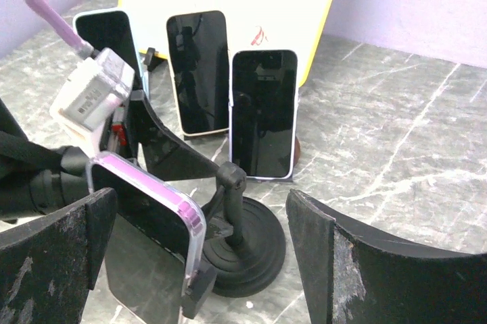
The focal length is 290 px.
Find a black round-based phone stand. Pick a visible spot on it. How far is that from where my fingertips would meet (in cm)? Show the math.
Where the fingertips would meet: pixel (200, 197), depth ≈ 14.9 cm
Black round-based phone stand: pixel (247, 262), depth ≈ 30.6 cm
Ahead = object depth - fingertip depth = 30.6 - 14.9 = 15.7 cm
Right of the fingertips ≈ 4.3 cm
Down from the fingertips ≈ 8.8 cm
Total distance = √(ahead² + right² + down²) = √(15.7² + 4.3² + 8.8²) = 18.5 cm
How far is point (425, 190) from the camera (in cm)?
35.0
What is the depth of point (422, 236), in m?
0.32
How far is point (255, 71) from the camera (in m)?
0.32
